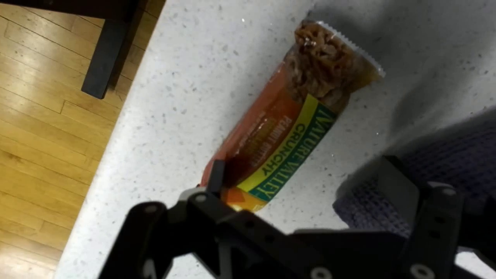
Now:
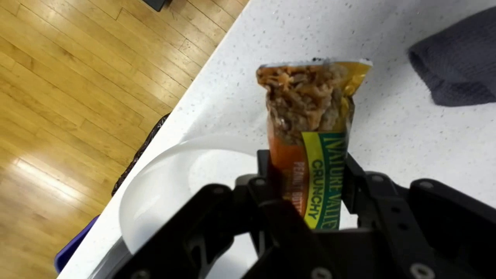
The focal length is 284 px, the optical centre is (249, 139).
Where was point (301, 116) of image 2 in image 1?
moved
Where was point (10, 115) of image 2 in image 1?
out of view
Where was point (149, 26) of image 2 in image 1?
[97, 113]
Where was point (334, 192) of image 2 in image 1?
moved
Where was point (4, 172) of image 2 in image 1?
out of view
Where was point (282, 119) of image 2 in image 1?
moved
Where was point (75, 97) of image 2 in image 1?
[29, 200]
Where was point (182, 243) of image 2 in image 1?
on the gripper
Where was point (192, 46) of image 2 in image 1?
hidden
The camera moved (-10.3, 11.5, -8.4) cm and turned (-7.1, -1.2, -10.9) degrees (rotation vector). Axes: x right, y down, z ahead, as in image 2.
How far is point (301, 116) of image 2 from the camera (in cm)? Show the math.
Match in image 1: it moved, so can't triangulate
Depth ≈ 13.0 cm
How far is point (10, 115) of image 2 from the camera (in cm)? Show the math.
Match in image 1: out of view, so can't triangulate
Depth ≈ 126.6 cm
